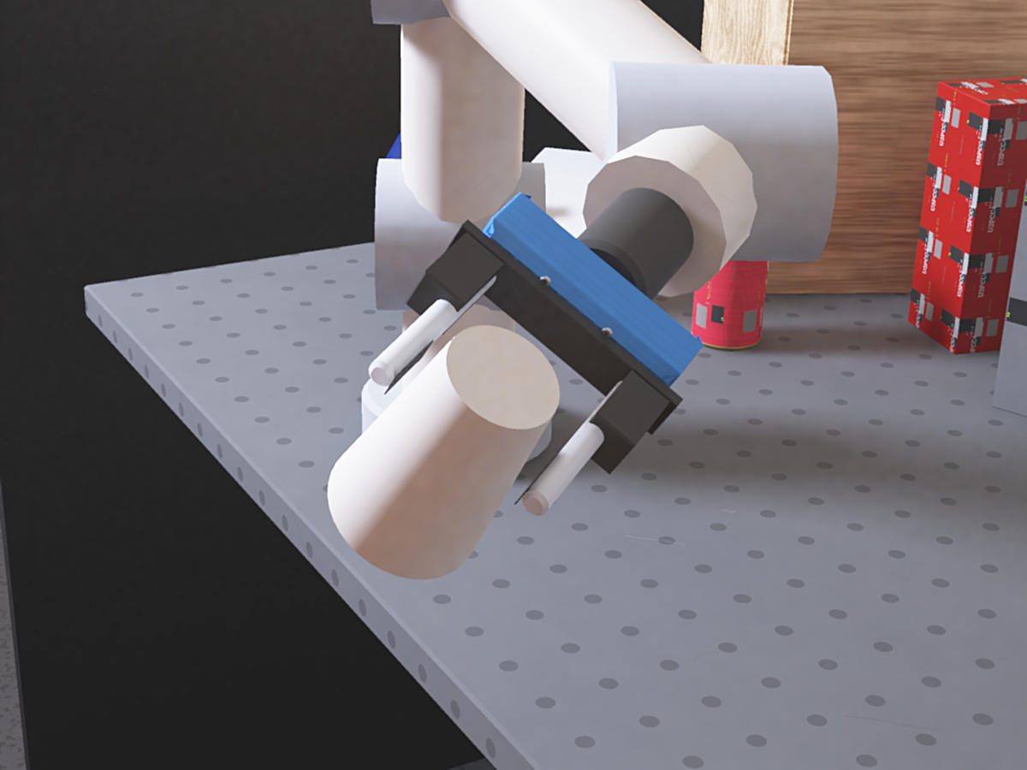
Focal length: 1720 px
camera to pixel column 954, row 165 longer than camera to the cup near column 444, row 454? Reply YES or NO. YES
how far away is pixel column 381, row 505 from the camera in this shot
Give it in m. 0.67
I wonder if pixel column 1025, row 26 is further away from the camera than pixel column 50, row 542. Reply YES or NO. NO
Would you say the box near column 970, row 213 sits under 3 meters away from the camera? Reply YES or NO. YES
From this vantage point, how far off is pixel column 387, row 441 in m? 0.66
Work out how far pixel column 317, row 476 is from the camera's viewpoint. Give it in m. 1.09
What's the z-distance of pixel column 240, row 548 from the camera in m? 1.96
